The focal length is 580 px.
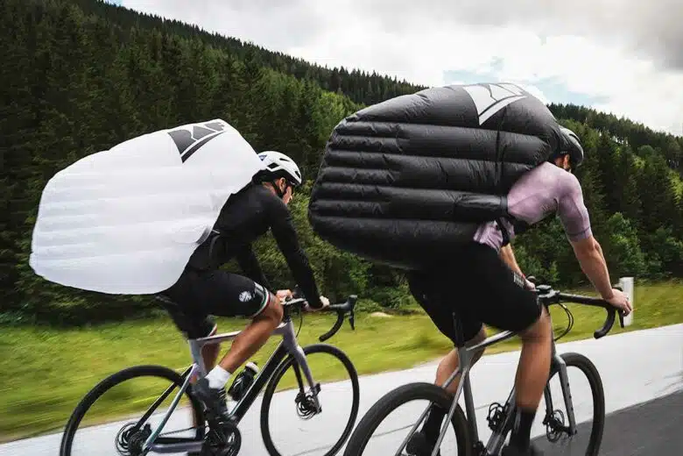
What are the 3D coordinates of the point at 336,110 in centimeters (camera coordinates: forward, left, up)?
(952, 8, 193)

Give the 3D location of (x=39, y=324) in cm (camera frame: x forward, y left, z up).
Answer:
(550, 287, -92)

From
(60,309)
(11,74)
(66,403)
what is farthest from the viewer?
(11,74)

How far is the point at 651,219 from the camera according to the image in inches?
471

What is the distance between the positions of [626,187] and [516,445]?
1457 centimetres

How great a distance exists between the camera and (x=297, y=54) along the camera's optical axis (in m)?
5.52

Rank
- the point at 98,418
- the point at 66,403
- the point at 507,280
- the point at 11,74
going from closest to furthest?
the point at 507,280 → the point at 98,418 → the point at 66,403 → the point at 11,74

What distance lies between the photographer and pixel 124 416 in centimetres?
216

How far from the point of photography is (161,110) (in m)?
7.01

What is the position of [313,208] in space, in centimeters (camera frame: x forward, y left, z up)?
(185, 9, 6)

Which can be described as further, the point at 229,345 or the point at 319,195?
the point at 229,345

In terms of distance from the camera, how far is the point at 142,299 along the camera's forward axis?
4102mm

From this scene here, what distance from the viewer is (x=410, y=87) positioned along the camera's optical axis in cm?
486

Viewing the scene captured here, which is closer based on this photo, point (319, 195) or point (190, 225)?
point (319, 195)

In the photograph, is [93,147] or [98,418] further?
[93,147]

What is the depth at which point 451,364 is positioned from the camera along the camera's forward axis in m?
2.03

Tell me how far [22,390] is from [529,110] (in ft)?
11.4

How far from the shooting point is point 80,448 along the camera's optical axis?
2.07 meters

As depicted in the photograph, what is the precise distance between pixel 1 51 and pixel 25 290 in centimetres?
389

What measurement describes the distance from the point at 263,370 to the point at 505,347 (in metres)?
2.58

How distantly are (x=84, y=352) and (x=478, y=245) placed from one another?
4316 mm

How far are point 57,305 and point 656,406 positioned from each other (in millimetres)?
4337

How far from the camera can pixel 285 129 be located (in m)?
10.9
